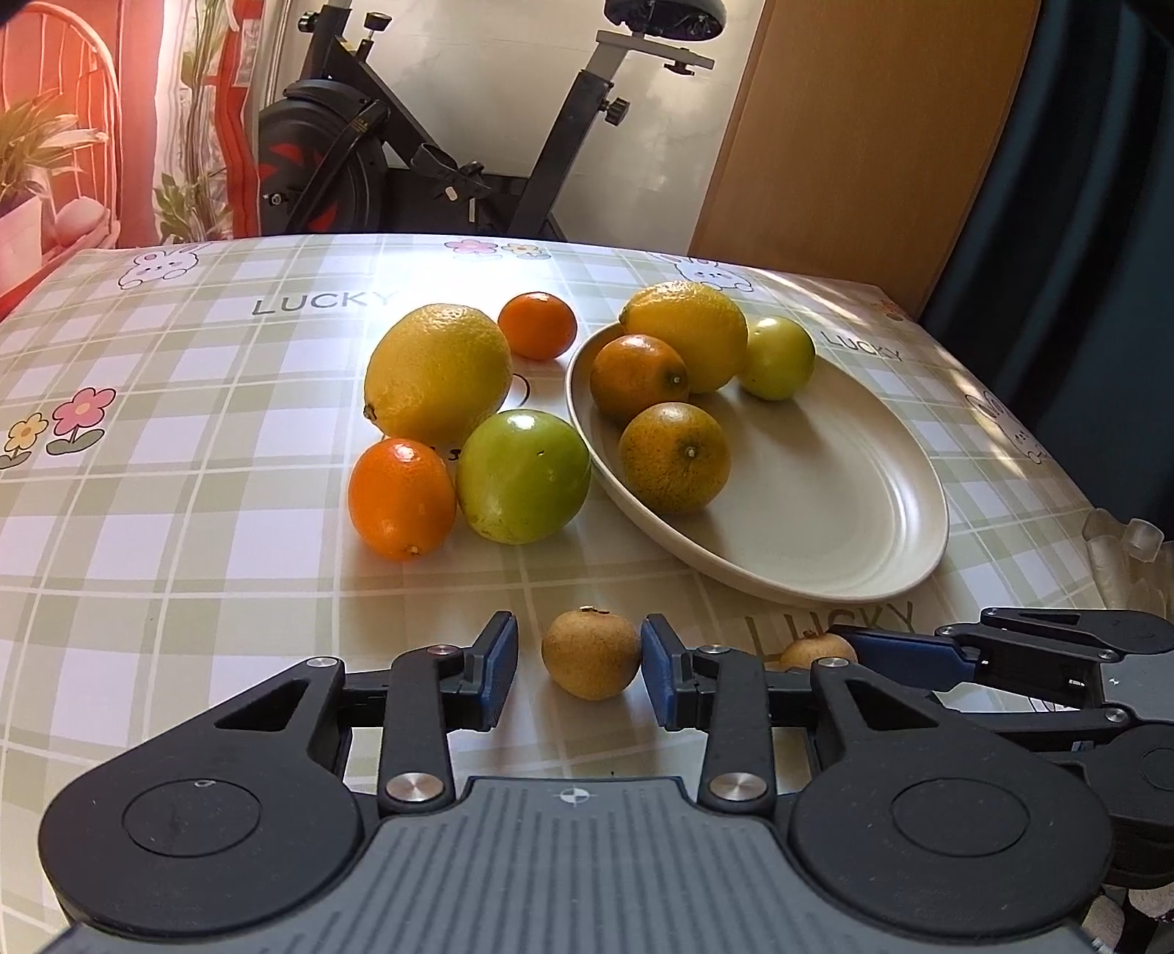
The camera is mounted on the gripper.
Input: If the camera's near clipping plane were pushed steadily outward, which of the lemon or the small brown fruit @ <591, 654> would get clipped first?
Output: the small brown fruit
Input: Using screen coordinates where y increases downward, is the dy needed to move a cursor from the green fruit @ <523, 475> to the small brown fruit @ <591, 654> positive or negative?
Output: positive
